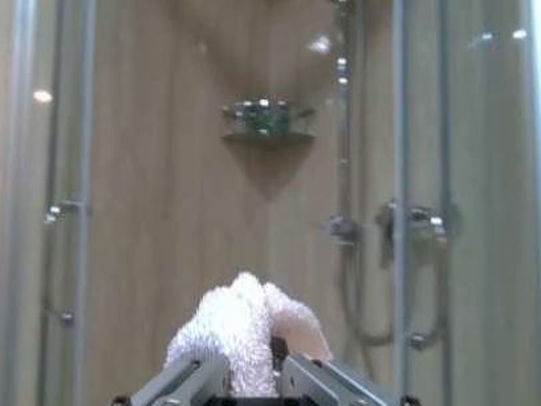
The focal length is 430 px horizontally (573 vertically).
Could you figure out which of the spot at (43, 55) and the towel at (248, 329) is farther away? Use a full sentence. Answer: Between the towel at (248, 329) and the spot at (43, 55), the one that lies farther from the camera is the spot at (43, 55).
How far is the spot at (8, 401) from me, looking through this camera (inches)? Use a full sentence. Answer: Relative to the camera, the spot at (8, 401) sits at a depth of 37.2 inches.
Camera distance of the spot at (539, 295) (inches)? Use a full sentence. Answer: The depth of the spot at (539, 295) is 34.6 inches.
